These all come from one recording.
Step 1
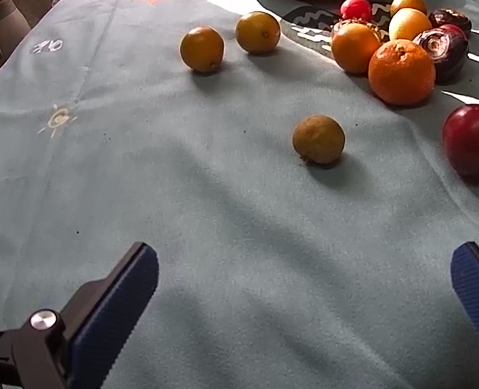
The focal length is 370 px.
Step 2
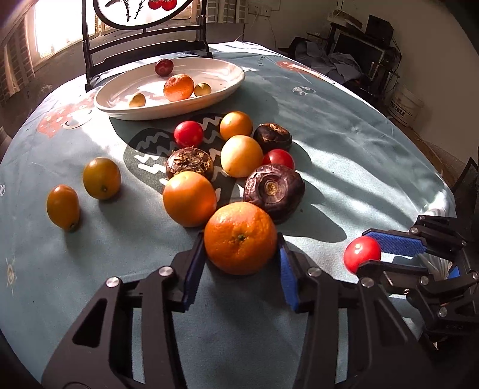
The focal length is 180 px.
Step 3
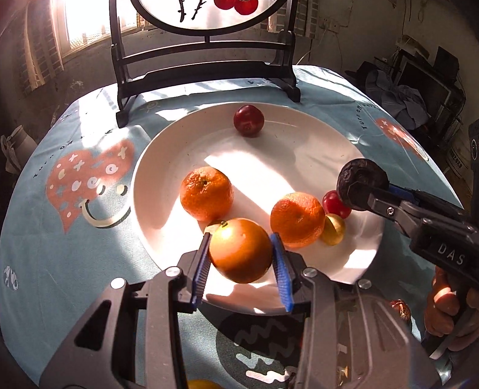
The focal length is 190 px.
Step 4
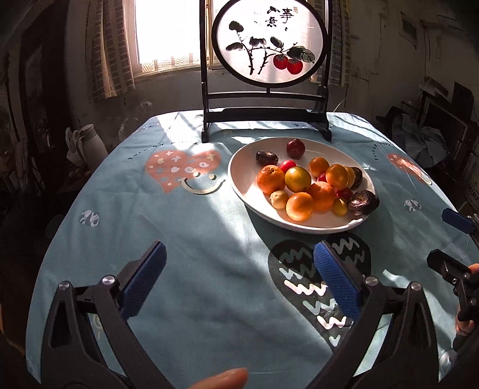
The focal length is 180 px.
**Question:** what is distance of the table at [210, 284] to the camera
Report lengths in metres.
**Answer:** 0.184

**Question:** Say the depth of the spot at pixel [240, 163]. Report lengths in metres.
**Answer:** 0.330

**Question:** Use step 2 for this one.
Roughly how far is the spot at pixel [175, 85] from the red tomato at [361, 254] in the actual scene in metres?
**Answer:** 0.274

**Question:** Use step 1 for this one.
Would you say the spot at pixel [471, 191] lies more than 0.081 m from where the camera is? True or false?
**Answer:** true

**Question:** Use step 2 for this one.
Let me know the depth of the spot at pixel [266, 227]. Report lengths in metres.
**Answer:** 0.103

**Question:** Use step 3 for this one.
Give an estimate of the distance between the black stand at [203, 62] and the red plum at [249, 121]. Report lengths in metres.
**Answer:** 0.201

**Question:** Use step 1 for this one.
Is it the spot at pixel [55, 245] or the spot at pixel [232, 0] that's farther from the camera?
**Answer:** spot at pixel [232, 0]

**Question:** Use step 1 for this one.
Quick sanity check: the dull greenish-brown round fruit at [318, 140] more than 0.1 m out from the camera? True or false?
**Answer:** true

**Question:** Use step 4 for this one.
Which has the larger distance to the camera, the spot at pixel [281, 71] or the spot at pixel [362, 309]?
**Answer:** spot at pixel [281, 71]

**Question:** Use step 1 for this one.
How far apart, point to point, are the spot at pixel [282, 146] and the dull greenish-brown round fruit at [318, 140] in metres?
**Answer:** 0.031

